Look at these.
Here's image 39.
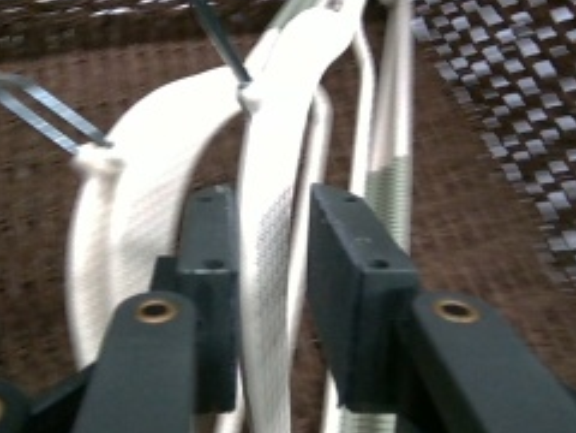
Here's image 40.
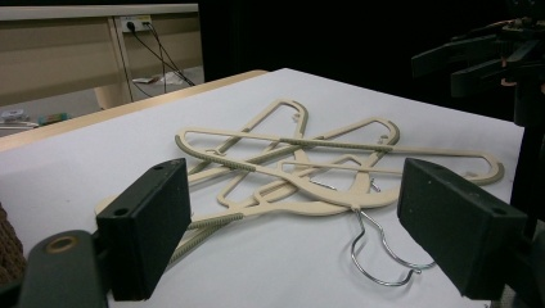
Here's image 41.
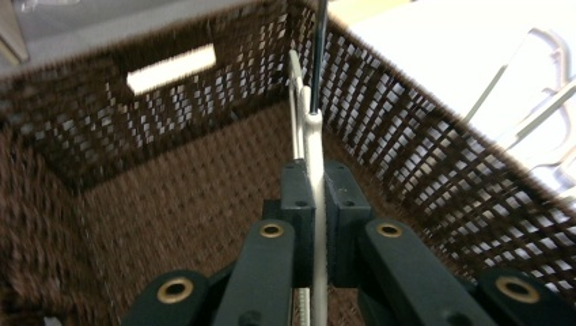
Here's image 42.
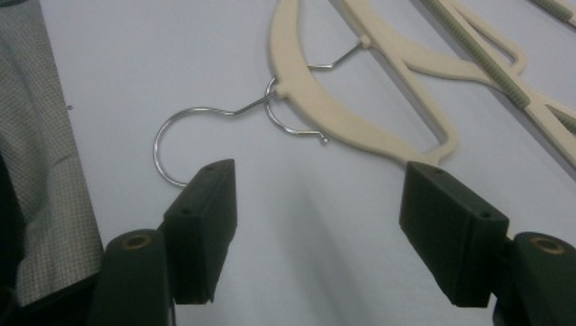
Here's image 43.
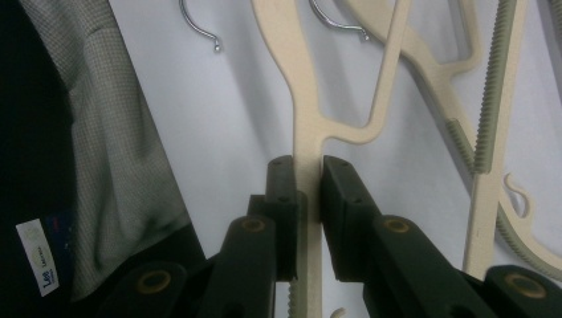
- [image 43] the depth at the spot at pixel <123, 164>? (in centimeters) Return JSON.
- {"answer_cm": 20.7}
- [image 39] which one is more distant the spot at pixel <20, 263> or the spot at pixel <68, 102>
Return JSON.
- {"answer": "spot at pixel <68, 102>"}
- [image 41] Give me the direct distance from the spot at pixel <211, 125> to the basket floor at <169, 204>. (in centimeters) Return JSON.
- {"answer_cm": 9.9}
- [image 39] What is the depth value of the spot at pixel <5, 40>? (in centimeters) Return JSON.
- {"answer_cm": 24.2}
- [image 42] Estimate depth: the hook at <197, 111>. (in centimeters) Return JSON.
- {"answer_cm": 18.0}
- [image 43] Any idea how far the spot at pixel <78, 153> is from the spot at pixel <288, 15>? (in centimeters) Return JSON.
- {"answer_cm": 20.4}
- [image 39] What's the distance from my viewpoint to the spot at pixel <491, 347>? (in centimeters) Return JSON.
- {"answer_cm": 6.7}
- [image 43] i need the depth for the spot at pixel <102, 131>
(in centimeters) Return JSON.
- {"answer_cm": 21.9}
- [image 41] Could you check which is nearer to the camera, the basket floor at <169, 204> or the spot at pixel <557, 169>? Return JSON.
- {"answer": "basket floor at <169, 204>"}
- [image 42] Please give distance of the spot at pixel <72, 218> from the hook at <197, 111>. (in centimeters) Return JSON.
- {"answer_cm": 11.0}
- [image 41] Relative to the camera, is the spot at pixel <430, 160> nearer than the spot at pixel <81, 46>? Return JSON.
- {"answer": true}
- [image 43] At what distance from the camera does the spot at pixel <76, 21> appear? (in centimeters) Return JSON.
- {"answer_cm": 21.1}
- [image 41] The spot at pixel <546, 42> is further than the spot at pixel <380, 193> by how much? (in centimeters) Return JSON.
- {"answer_cm": 15.8}
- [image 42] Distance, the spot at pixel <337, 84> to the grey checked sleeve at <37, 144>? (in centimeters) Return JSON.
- {"answer_cm": 23.0}
